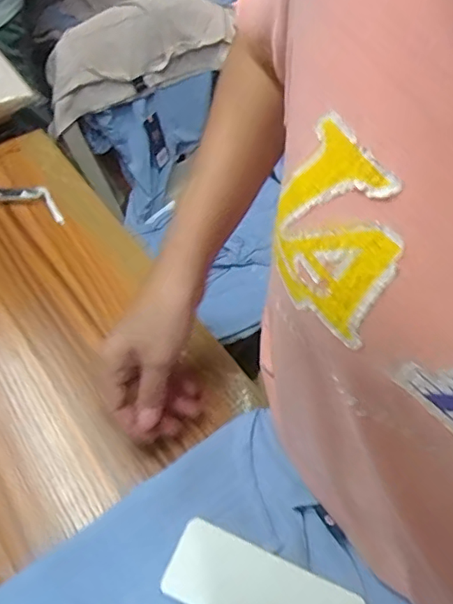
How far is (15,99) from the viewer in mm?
619

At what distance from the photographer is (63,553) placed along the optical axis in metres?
0.356

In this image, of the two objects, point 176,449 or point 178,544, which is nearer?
point 178,544

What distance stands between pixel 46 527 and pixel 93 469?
0.047m

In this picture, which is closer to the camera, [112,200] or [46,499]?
[46,499]

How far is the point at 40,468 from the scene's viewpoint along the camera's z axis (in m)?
0.430

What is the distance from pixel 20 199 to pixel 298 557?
434 mm

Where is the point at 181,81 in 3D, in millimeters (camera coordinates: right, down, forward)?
(-91, -457, 1090)

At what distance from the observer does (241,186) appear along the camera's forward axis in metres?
0.394

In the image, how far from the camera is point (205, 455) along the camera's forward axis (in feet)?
1.278

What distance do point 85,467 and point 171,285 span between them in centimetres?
15.9

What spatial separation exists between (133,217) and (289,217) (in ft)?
3.267

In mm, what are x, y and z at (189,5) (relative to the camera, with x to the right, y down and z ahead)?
(-72, -584, 1023)

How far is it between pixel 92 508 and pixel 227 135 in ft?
0.935

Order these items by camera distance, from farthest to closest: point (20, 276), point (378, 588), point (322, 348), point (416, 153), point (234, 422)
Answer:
point (20, 276) → point (234, 422) → point (378, 588) → point (322, 348) → point (416, 153)

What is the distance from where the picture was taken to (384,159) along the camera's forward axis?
0.518 feet

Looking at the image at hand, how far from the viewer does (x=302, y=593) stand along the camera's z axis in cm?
34.7

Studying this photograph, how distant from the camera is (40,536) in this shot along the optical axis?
40.6 centimetres

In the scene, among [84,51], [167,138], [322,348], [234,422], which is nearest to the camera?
[322,348]

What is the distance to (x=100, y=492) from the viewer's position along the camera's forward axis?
41.8 cm

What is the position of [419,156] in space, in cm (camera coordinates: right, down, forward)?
(5.6, -4.2, 14.9)

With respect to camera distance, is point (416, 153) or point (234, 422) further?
point (234, 422)

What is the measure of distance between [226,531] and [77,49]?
0.882 m
